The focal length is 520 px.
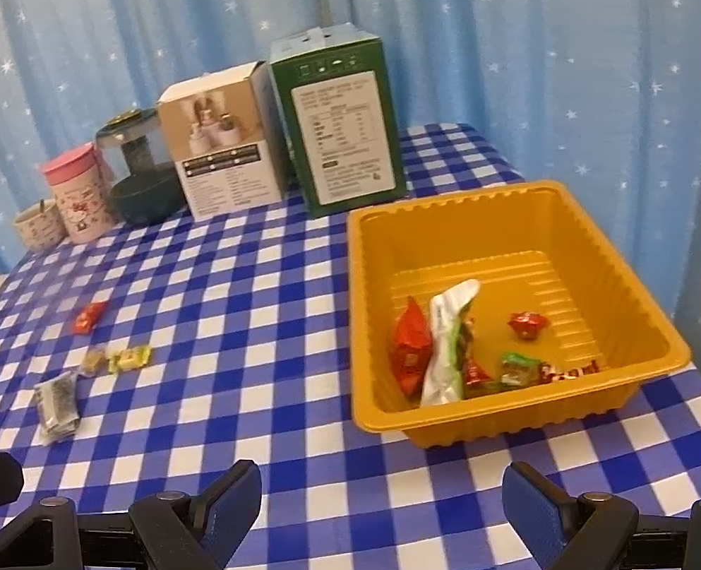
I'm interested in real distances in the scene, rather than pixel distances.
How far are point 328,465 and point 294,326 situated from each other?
16.3 cm

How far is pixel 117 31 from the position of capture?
2.838 ft

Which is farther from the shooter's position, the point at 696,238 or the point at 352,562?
the point at 696,238

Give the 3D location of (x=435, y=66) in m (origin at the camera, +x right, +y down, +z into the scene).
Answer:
(0.139, -0.376, 0.842)

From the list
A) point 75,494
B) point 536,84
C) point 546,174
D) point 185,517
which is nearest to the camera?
point 185,517

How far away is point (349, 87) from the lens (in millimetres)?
564

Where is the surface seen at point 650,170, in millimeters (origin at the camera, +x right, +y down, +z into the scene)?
(565, -233, 880)

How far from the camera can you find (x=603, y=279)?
0.379m

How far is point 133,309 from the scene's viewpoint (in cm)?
56.5

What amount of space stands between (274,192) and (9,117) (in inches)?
31.52

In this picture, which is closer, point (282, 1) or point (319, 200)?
point (319, 200)

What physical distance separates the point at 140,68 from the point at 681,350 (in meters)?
1.002

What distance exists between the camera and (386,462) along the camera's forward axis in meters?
0.342

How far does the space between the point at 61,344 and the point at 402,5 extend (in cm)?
67.1

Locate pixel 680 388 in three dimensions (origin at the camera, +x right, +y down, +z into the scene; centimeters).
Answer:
(24.2, 7.1, 33.0)

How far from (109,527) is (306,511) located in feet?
0.872

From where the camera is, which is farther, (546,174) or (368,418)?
(546,174)

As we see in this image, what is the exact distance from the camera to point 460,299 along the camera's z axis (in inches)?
14.53

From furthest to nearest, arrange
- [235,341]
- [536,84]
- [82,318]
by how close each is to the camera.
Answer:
[536,84]
[82,318]
[235,341]

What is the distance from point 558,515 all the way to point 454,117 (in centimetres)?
89.4

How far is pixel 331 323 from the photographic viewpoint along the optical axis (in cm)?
47.9

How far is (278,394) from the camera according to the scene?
1.372ft

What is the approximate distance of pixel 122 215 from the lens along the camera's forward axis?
762 millimetres
